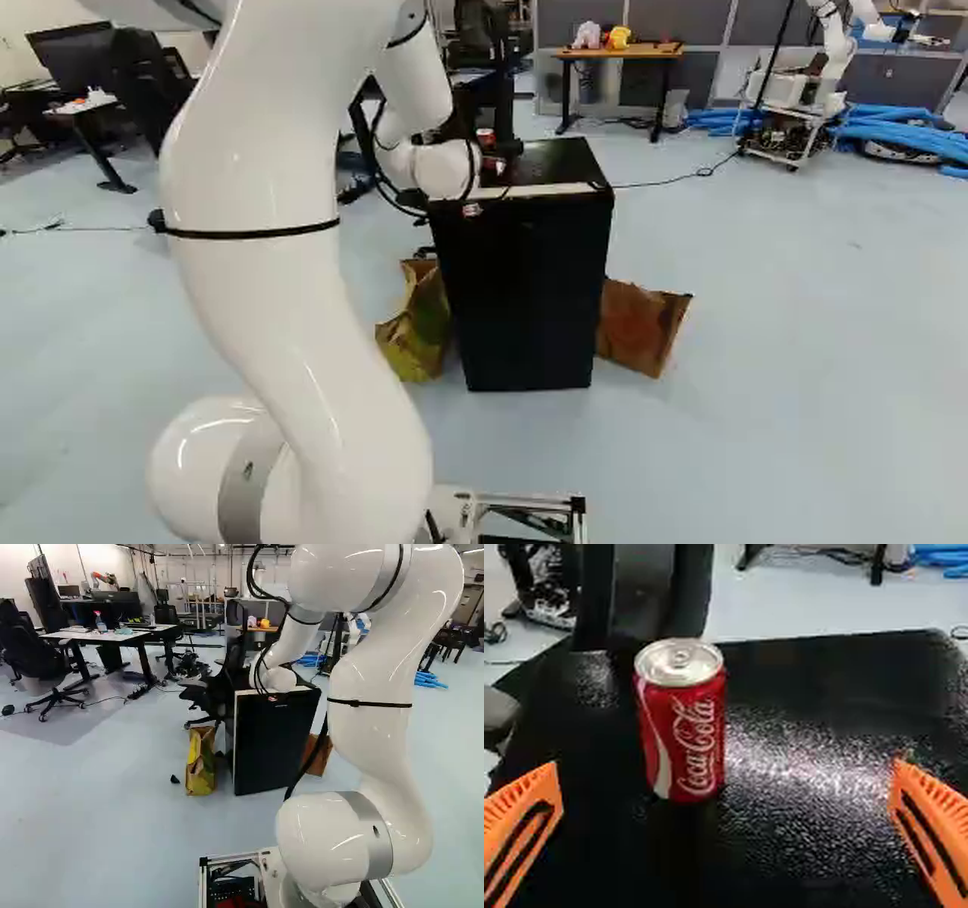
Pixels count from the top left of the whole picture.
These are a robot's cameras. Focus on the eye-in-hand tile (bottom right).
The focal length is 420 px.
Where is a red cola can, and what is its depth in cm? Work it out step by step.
Pixel: (682, 722)
Opposite edges: (640, 720), (723, 720)
Apparent size = 723 - 640 = 83 px
Actual size ~ 5.6 cm
Depth = focal length * actual size / apparent size = 420 * 5.6 / 83 = 28.3 cm
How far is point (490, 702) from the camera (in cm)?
70.3
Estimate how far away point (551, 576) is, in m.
2.264
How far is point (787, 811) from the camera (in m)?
0.315
